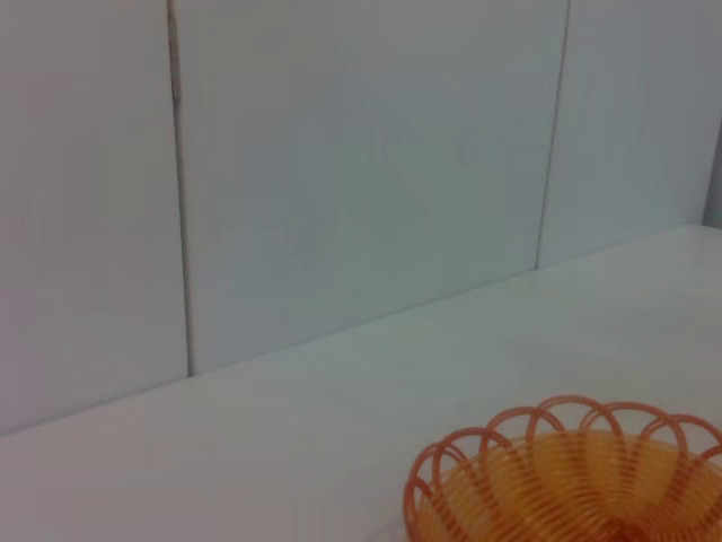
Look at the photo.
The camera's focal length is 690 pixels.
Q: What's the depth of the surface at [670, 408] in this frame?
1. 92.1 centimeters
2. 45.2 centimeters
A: 2.
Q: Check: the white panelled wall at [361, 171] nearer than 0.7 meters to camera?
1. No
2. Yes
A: 2.
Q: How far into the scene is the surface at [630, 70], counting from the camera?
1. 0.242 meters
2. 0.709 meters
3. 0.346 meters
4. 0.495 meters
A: 2.
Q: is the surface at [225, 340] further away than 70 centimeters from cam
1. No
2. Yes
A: 1.
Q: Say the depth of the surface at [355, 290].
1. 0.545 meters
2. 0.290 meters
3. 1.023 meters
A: 1.
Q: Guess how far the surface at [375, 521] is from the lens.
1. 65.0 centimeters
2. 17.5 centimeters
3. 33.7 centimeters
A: 3.
